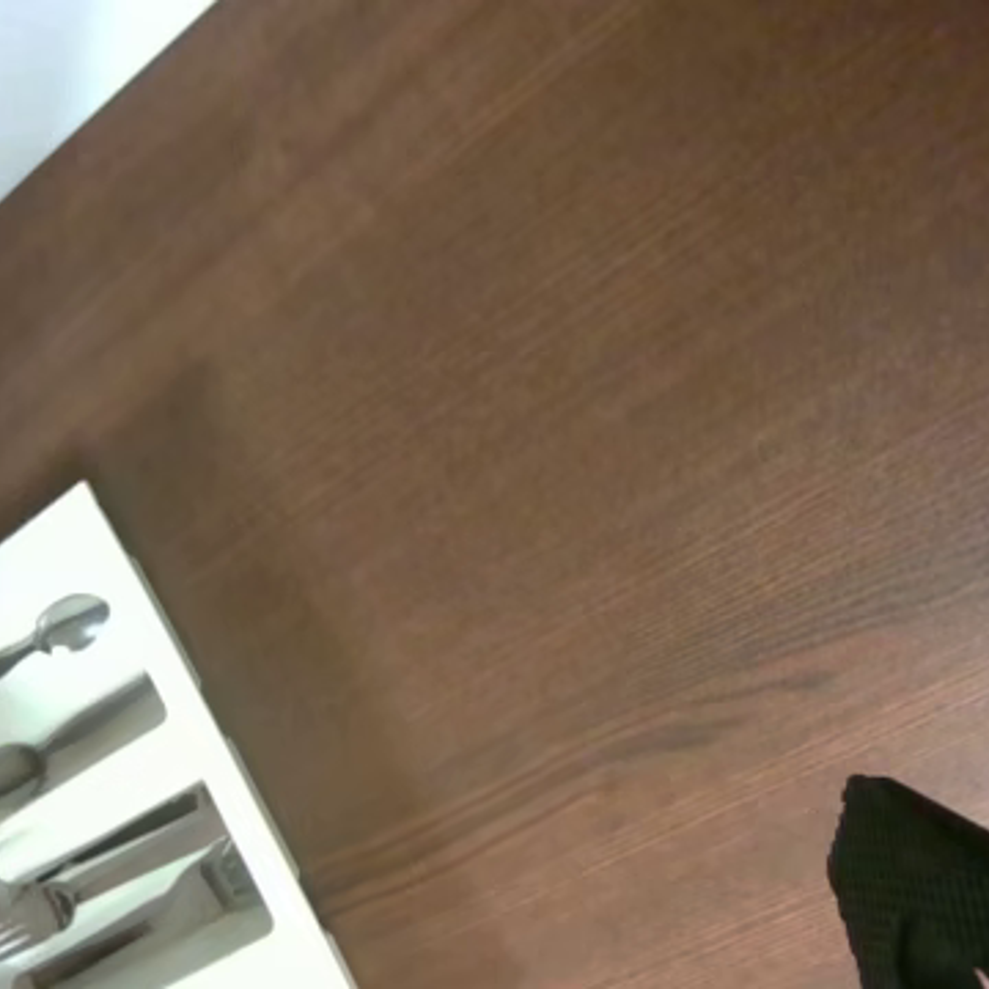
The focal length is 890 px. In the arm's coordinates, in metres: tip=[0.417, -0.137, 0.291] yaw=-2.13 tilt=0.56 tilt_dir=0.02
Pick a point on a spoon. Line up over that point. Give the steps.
Spoon: pixel (67, 627)
Where the gripper would land: (630, 594)
Offset right in the picture ≈ -0.284 m
Offset up in the picture ≈ -0.028 m
Picture right, in the arm's axes = (cos(yaw), sin(yaw)) = (cos(-2.13), sin(-2.13)) = (-0.531, -0.848)
Picture up, in the arm's axes = (-sin(yaw), cos(yaw)) = (0.848, -0.531)
Move = offset right × picture right + offset up × picture up = -0.284 × (-0.531, -0.848) + (-0.028) × (0.848, -0.531) = (0.127, 0.256) m
Target = tip + move = (0.417, -0.137) + (0.127, 0.256) = (0.544, 0.119) m
Distance to move = √(0.127² + 0.256²) = 0.286 m
Lined up before moving (within 0.02 m)? 0.286 ≥ 0.02, so no
